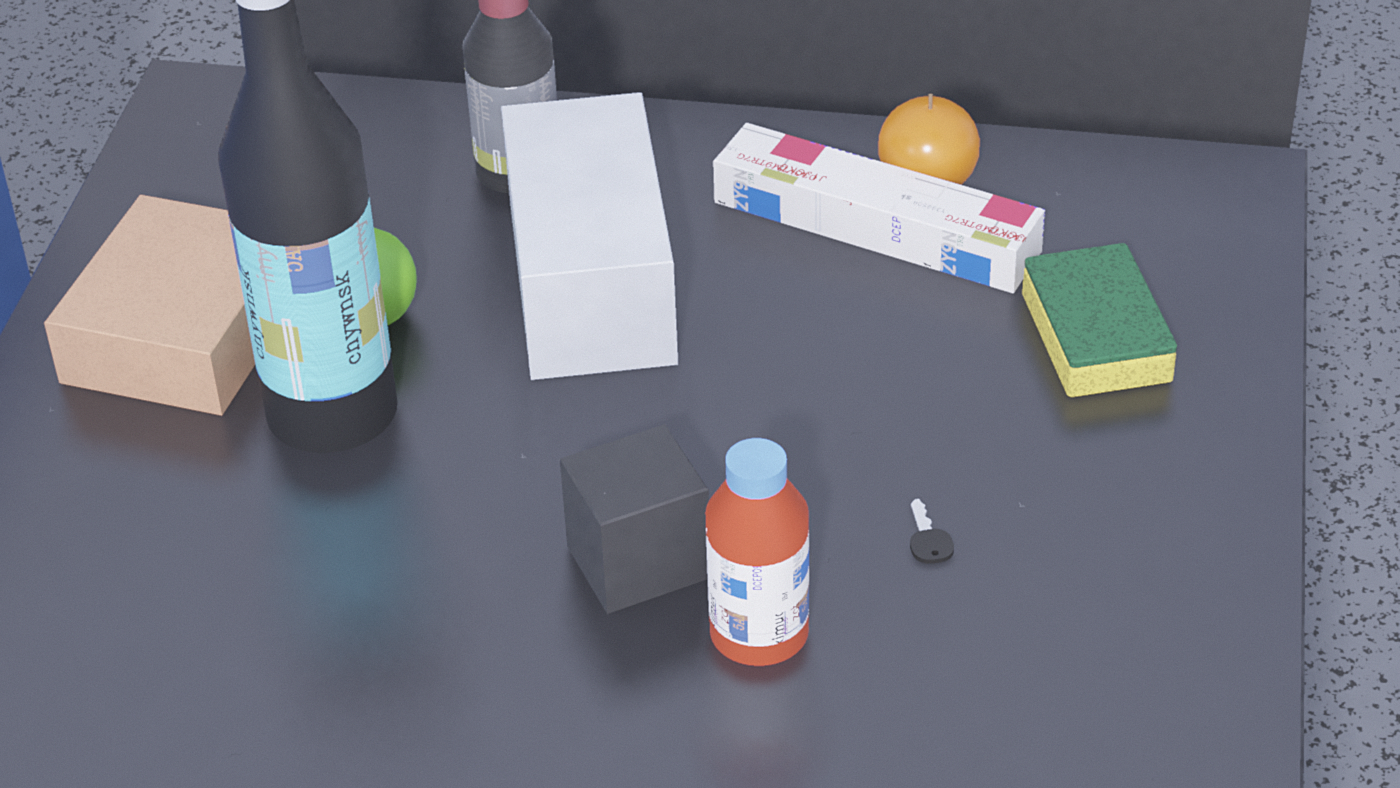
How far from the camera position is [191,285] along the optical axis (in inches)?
61.42

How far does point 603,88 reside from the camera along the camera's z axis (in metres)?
2.113

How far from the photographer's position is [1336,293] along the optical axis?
2.525 meters

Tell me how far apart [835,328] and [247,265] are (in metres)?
0.356

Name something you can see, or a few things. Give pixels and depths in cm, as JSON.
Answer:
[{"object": "box", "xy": [879, 206], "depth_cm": 162.0}]

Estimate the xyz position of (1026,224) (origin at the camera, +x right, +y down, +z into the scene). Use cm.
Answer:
(19.5, -10.1, 160.3)

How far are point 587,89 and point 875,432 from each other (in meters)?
0.677

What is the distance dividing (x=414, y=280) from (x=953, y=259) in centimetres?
32.2

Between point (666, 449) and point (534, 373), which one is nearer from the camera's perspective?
point (666, 449)

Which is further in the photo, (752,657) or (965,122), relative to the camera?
(965,122)

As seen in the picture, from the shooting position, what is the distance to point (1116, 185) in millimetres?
1683

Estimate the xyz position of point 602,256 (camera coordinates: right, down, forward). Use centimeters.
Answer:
(-5.5, -7.8, 152.1)

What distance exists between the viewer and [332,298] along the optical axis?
145.0cm

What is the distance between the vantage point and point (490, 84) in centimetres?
164.0

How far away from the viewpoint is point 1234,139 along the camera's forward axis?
2.044m

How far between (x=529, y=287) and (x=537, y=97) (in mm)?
183

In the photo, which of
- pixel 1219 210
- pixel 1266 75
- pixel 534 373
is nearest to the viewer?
pixel 534 373

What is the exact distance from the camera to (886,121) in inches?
65.54
